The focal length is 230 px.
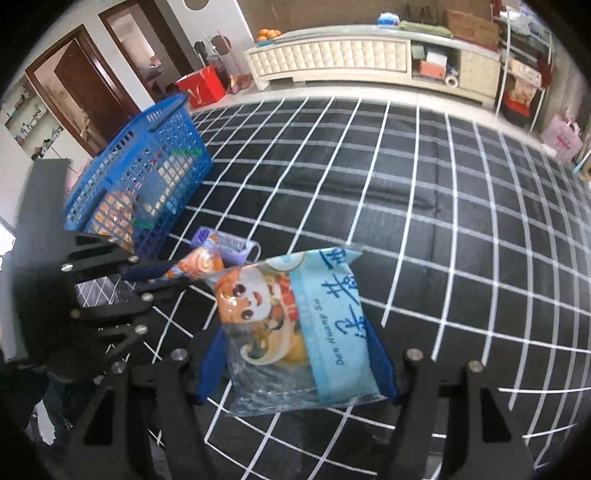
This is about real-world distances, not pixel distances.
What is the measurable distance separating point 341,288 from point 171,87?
4882mm

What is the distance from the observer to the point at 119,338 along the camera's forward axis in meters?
0.11

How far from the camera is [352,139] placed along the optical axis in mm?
276

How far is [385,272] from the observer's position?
186 millimetres

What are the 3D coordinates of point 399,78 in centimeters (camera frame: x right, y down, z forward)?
(64.9, -108.5, 101.1)

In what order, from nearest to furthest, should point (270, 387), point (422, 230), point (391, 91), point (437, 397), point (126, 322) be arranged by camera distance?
point (437, 397) → point (270, 387) → point (126, 322) → point (422, 230) → point (391, 91)

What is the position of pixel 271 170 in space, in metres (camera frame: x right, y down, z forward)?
(-0.033, -0.106, 0.284)

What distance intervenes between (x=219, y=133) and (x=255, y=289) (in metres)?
0.40

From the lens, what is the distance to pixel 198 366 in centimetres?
6.9

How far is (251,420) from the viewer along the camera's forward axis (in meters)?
0.15

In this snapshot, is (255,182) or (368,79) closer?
(255,182)

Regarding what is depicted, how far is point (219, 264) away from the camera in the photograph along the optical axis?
17.4cm

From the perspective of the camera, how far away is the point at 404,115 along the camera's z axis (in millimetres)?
281

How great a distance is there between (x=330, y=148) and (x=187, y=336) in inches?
11.21

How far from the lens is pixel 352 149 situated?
0.27m

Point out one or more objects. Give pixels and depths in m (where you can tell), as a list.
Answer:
- red bag (201, 87): 1.481 m
- cream cabinet (332, 59): 1.070 m
- light blue cartoon snack bag (296, 325): 0.099 m
- pink bag (562, 139)
- orange packet (200, 264): 0.170 m

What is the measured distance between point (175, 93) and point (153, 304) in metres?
3.96

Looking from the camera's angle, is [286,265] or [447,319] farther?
[447,319]
